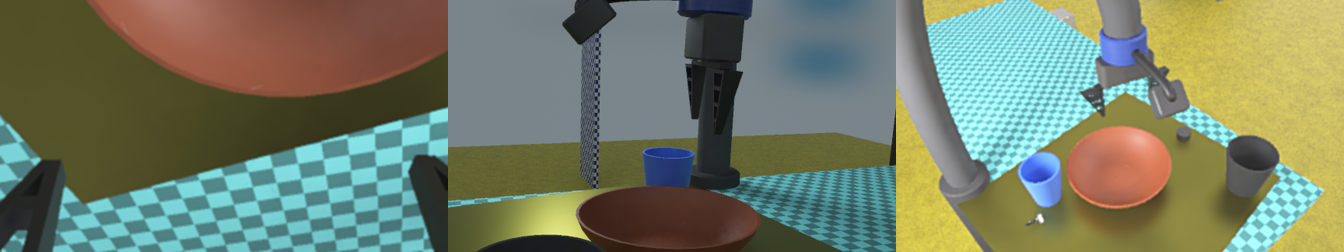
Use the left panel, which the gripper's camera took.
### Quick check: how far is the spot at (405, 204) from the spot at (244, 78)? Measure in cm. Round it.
21

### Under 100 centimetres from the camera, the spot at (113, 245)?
Yep

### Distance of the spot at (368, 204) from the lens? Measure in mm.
392

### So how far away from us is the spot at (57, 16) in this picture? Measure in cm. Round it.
26

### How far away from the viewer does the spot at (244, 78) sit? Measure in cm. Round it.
24

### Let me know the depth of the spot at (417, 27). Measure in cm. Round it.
24

